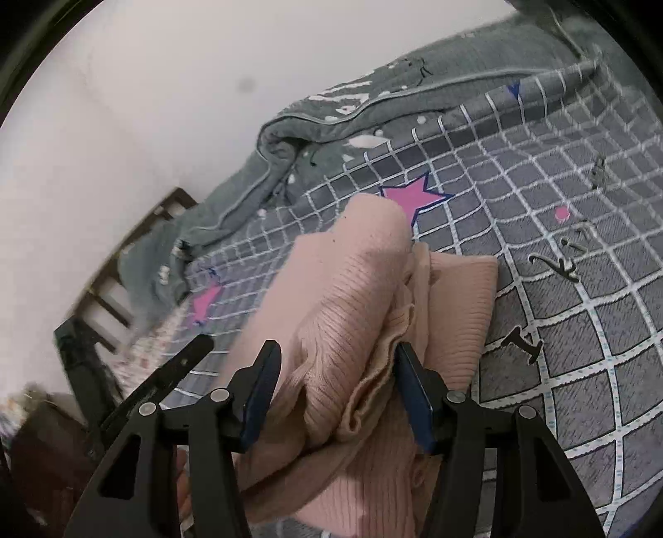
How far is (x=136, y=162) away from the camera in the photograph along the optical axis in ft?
2.950

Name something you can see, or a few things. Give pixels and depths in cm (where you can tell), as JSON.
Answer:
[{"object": "pink ribbed garment", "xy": [352, 298], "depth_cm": 11.1}, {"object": "grey sheet", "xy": [559, 323]}, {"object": "grey blanket", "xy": [331, 108], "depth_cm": 45.9}]

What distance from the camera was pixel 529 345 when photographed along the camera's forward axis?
0.363 feet

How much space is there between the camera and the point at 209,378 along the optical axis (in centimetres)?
30.6

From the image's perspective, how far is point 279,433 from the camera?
0.088 metres

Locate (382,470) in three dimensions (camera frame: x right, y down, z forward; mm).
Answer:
(21, 85, 91)

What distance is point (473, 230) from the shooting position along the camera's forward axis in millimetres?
212

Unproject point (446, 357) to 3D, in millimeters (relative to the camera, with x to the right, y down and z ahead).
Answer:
(60, 42, 127)

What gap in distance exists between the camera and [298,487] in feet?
0.256

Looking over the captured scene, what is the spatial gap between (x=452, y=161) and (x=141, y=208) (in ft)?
4.173

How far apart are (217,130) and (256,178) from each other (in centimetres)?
57.8

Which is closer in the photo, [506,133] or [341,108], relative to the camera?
[506,133]

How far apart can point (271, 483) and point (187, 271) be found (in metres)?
0.660

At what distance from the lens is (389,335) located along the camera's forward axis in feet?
0.377

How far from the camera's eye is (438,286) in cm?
16.5

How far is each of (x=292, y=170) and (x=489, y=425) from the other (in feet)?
1.666

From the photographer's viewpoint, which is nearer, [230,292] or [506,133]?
[506,133]

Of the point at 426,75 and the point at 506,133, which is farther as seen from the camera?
the point at 426,75
